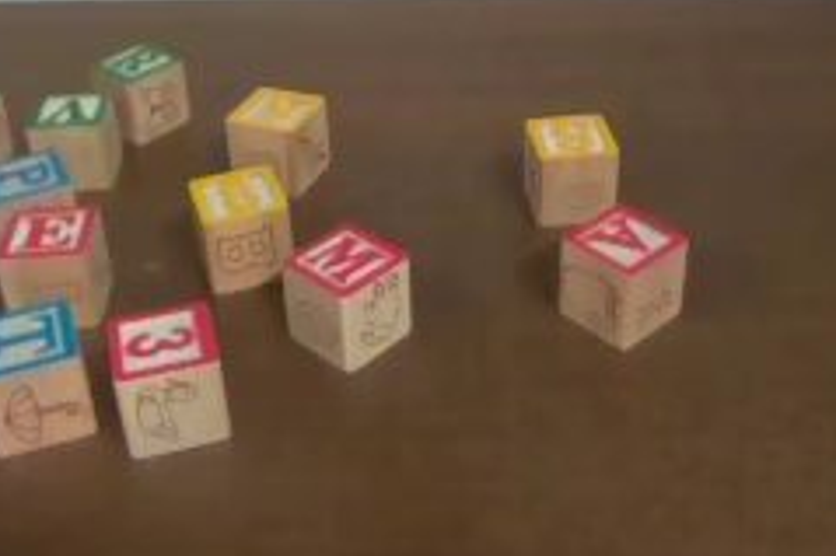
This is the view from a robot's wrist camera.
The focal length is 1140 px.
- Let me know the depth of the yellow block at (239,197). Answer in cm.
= 39.9
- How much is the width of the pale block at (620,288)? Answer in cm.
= 4.4
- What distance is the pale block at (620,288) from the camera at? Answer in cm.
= 36.0
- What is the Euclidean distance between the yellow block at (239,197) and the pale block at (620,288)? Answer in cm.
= 13.5
